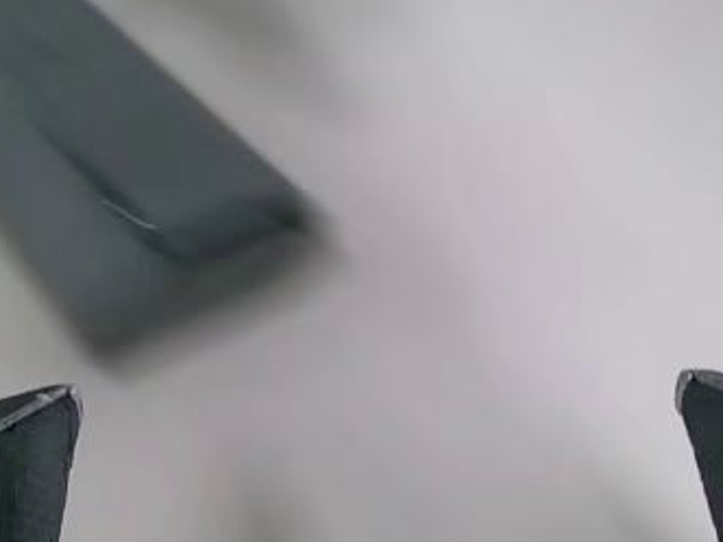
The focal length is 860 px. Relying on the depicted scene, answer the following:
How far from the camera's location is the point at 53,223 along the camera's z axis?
19.3 centimetres

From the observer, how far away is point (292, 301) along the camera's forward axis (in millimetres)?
222

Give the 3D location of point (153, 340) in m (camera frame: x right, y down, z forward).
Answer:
(-0.049, 0.017, 0.202)

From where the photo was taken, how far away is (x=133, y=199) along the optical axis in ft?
0.602

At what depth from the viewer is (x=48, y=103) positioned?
0.203 m

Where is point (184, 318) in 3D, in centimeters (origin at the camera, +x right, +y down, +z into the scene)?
(-4.3, 1.2, 20.8)

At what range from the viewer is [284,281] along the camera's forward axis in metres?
0.226

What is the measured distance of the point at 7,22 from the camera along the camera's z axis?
0.223 meters

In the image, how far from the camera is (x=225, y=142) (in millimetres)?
213

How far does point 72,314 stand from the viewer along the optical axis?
7.64 inches

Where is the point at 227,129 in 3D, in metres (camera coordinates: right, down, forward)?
(-0.033, -0.035, 0.217)

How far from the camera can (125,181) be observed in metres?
0.188
